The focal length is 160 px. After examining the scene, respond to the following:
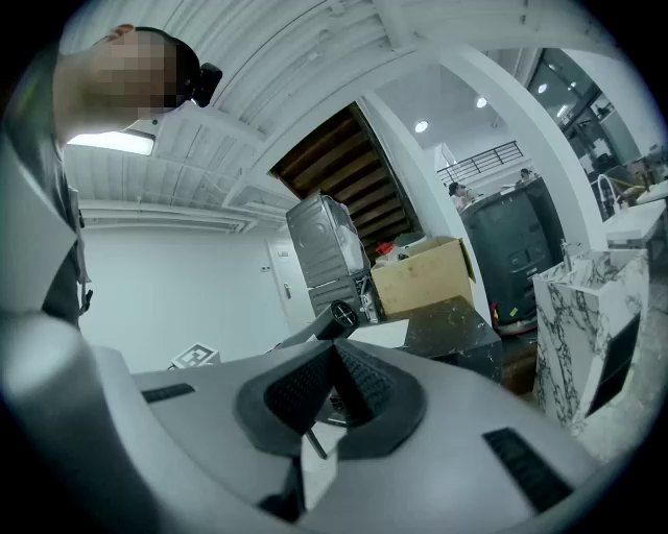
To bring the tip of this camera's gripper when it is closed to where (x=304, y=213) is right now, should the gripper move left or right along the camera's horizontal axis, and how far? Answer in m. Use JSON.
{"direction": "left", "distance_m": 0.289}

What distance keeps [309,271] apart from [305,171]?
1423 mm

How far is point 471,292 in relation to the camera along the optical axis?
686mm

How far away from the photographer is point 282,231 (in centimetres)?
361.6

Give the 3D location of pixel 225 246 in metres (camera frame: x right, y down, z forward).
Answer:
(-1.857, -0.268, 2.384)

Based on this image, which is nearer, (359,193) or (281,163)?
(281,163)

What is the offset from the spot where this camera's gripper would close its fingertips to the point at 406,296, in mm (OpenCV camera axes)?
(420, 144, 738)

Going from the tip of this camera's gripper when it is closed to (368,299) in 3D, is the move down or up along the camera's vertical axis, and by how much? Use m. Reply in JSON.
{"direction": "down", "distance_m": 0.169}

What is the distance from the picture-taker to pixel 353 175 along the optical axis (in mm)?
1969

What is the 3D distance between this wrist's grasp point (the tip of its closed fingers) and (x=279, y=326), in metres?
3.012

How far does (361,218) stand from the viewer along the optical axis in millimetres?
2645

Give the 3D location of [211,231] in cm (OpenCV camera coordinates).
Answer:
(-207.1, -52.7, 223.4)

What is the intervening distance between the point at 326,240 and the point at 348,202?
1266mm

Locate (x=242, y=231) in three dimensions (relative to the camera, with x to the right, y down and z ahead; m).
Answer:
(-1.704, -0.582, 2.660)

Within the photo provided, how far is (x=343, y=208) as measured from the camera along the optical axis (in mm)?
1760

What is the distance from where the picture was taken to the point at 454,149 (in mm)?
4157

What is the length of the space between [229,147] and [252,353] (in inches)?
112.69

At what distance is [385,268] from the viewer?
882mm

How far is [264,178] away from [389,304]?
6.771ft

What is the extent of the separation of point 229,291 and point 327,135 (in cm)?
258.8

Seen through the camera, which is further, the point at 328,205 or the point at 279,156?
the point at 279,156

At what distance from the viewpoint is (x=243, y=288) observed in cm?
242.3

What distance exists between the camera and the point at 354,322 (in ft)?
0.651

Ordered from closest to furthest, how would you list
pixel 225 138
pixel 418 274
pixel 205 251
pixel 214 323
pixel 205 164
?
pixel 418 274
pixel 225 138
pixel 205 164
pixel 214 323
pixel 205 251

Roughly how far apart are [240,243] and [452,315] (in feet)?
10.170

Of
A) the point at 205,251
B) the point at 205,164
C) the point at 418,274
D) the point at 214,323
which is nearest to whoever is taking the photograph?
the point at 418,274

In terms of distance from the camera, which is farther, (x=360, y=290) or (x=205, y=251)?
(x=205, y=251)
